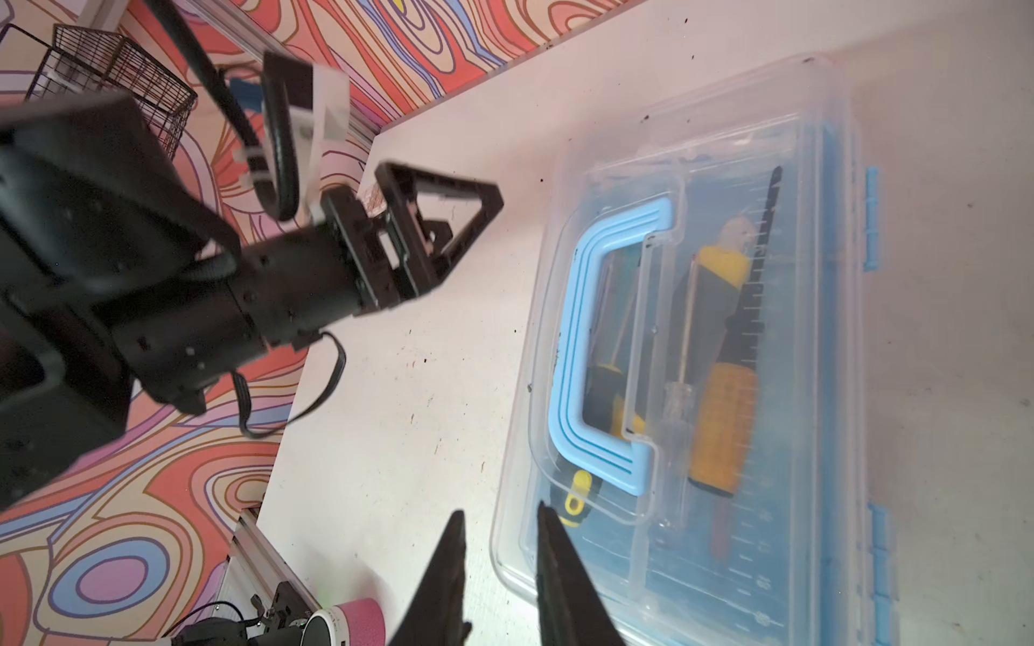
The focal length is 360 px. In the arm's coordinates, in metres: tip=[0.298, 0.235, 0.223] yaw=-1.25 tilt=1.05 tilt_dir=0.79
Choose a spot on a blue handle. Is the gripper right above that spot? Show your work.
Blue handle: at (615, 458)
Spot straight below the gripper: (679, 506)
Offset right in the image: about 0.003 m
Offset up in the image: about 0.021 m
Image right, in the arm's axes = (cos(yaw), sin(yaw)) = (cos(-1.25), sin(-1.25)) = (0.315, -0.949)
Image up, in the arm's axes = (-sin(yaw), cos(yaw)) = (0.949, 0.315)
Move = offset right * image right + offset up * image up = 0.003 * (0.315, -0.949) + 0.021 * (0.949, 0.315) = (0.021, 0.004) m
Target = tip + move = (0.298, 0.235) + (0.021, 0.004) = (0.319, 0.239) m
Length of the move = sqrt(0.021^2 + 0.004^2) = 0.021 m
Lined up (within 0.02 m)? 0.021 >= 0.02, so no
